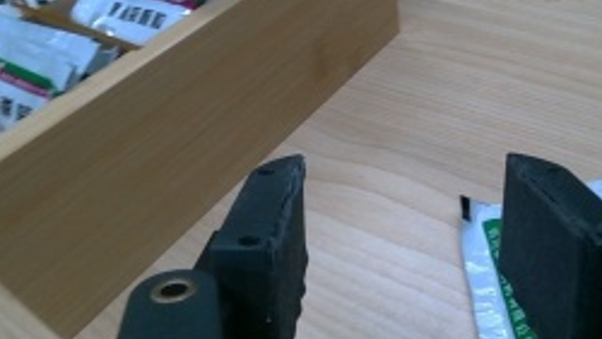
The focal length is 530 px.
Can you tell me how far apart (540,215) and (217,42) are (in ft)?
0.494

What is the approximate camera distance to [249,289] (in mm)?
70

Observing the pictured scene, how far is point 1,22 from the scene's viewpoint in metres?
0.206

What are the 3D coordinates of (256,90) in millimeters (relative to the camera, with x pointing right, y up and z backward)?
(-18, 34, -225)

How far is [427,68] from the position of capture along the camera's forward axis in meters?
0.270

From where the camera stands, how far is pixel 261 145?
240 millimetres

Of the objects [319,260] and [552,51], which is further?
[552,51]

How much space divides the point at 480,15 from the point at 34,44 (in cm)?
22.9

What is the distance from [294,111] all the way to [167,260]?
3.47 inches

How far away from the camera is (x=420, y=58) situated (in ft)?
0.912

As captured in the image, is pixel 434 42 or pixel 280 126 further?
pixel 434 42

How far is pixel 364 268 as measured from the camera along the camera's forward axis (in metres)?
0.193

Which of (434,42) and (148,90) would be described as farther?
(434,42)

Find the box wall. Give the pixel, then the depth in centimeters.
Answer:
(164, 138), 19.7 centimeters

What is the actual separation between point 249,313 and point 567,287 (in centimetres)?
4.4

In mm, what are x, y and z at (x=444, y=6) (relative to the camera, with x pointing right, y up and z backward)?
(89, 101, -312)

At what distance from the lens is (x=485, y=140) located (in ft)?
0.739

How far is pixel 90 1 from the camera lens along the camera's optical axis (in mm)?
235
